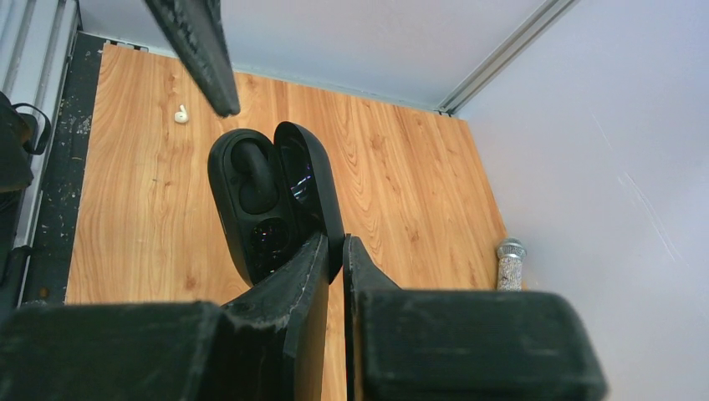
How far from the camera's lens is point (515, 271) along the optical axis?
62.5cm

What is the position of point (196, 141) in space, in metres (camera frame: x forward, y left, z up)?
(0.497, 0.214, 0.079)

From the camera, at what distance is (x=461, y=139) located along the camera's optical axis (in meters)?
0.796

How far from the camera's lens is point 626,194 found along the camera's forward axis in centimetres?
54.5

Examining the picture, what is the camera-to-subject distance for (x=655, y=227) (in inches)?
20.13

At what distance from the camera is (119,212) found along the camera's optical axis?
1.348 feet

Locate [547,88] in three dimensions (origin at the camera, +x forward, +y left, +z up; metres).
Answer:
(0.666, -0.367, 0.206)

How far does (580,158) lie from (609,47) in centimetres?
18.2

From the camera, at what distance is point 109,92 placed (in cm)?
46.9

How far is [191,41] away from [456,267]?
1.972 feet

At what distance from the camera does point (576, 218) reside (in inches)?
23.94

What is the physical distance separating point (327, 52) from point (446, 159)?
317mm

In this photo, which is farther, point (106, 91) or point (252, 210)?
point (106, 91)

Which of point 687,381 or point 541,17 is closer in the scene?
point 687,381

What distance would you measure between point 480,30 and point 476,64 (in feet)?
0.302

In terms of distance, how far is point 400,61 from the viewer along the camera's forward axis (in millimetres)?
714

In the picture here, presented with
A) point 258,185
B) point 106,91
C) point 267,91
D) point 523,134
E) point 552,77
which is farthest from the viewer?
point 523,134

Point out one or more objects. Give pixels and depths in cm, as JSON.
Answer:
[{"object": "charging case", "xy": [262, 196], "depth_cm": 13.2}, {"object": "lid", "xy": [309, 180], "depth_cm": 12.9}]
